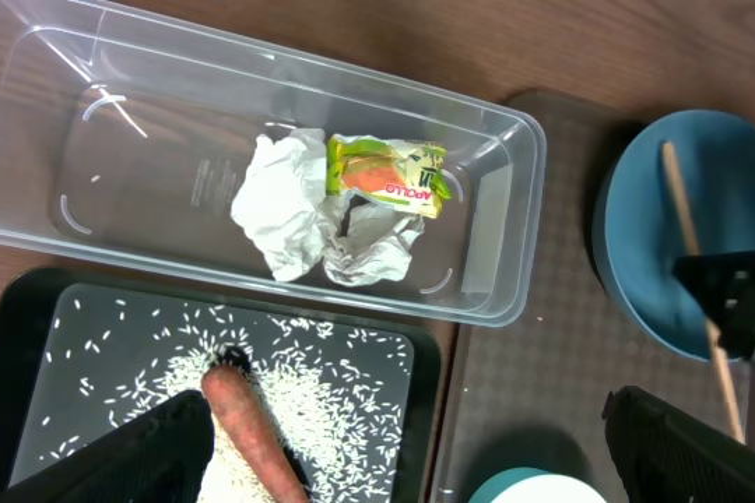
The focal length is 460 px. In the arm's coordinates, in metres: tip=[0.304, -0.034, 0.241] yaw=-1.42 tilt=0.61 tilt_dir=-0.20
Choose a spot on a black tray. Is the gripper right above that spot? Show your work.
Black tray: pixel (28, 305)
Going straight down, the gripper lands at: (327, 333)
Error right in the image ~ -0.190 m
Error up in the image ~ 0.019 m
Image right, in the arm's axes = (cos(yaw), sin(yaw)) = (cos(-1.42), sin(-1.42)) = (0.150, -0.989)
Image up, in the arm's axes = (-sin(yaw), cos(yaw)) = (0.989, 0.150)
Move = error right * image right + error up * image up = -0.190 * (0.150, -0.989) + 0.019 * (0.989, 0.150) = (-0.010, 0.191) m
New position = tip + move = (0.304, -0.034) + (-0.010, 0.191) = (0.294, 0.157) m
Distance to move = sqrt((-0.010)**2 + 0.191**2) = 0.191 m
Lined up (within 0.02 m)? 0.191 >= 0.02, so no
